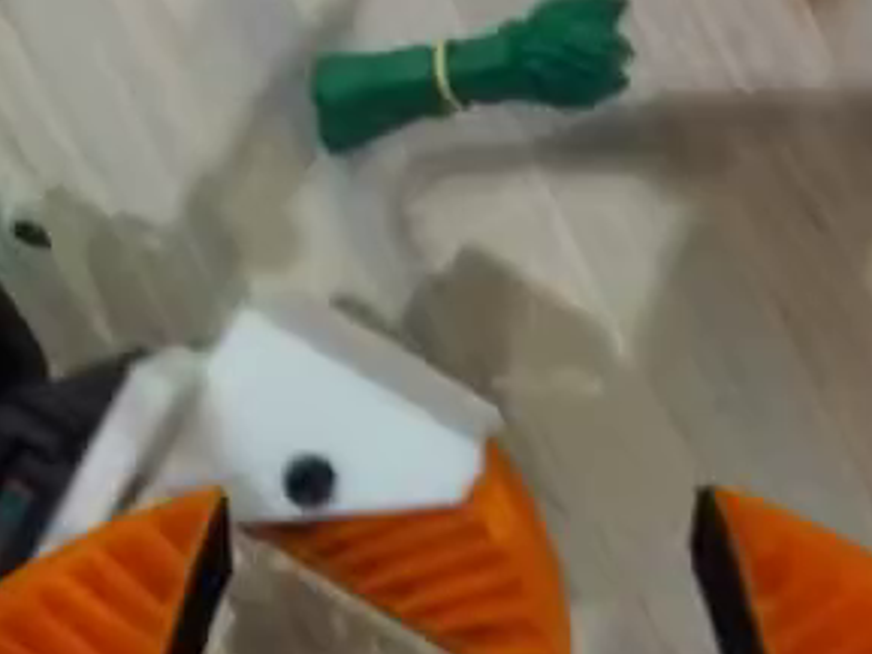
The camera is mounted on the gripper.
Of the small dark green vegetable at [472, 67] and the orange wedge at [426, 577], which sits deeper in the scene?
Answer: Farther: the small dark green vegetable
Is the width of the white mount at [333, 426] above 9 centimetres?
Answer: Nope
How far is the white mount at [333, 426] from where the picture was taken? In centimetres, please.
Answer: 19.4 centimetres, roughly.
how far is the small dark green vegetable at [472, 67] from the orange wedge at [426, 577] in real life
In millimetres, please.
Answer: Roughly 180 millimetres in a straight line.
